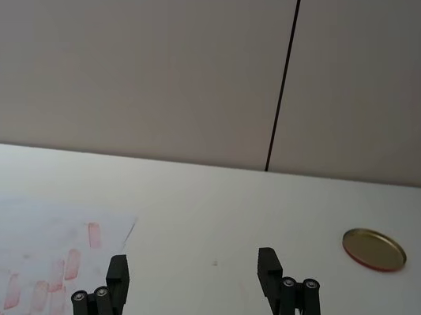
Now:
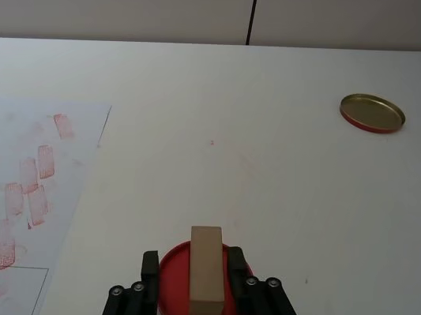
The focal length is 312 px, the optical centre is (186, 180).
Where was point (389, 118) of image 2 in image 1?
[390, 256]
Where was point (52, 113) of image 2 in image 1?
[87, 221]
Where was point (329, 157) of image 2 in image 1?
[325, 290]
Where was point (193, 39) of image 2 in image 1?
[217, 164]
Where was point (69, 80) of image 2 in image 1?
[107, 194]
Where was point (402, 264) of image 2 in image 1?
out of view
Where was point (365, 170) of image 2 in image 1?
[359, 308]
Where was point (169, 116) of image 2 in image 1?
[183, 234]
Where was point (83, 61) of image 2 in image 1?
[122, 178]
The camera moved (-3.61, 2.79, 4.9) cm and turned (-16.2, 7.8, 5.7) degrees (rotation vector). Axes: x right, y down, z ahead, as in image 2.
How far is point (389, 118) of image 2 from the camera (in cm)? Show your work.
Match in image 1: (390, 256)
Lens distortion: small
Corrected for the turn = (390, 256) rotated by (16.2, -7.8, -5.7) degrees = (333, 147)
Parallax in x = 333 - 389 = -56 px
Pixels from centre = 333 - 186 = 147 px
Depth = (focal length * move right - pixels from centre * move ahead) / parallax = (312 * (-3.61) - 147 * 4.9) / (-56) = (-1126.32 - 720.3) / (-56) = -1846.62 / (-56) = 33.0 cm
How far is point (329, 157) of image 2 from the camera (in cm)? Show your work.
Match in image 1: (325, 290)
Lens distortion: small
Corrected for the turn = (325, 290) rotated by (16.2, -7.8, -5.7) degrees = (276, 184)
Parallax in x = 276 - 329 = -53 px
Pixels from centre = 276 - 186 = 90 px
Depth = (focal length * move right - pixels from centre * move ahead) / parallax = (312 * (-3.61) - 90 * 4.9) / (-53) = (-1126.32 - 441) / (-53) = -1567.32 / (-53) = 29.6 cm
